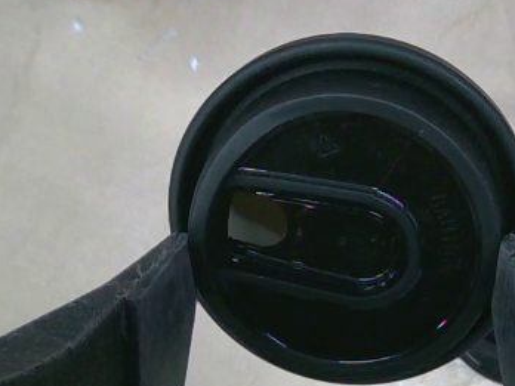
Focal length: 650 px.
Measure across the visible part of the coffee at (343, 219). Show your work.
Physical size ≈ 8.1 cm
Endpoints: (271, 364), (427, 53)
Size in the image = sqrt((427 - 271)^2 + (364 - 53)^2) = 348 px
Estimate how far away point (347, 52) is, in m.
0.141
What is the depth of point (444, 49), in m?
0.345
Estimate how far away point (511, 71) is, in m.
0.344
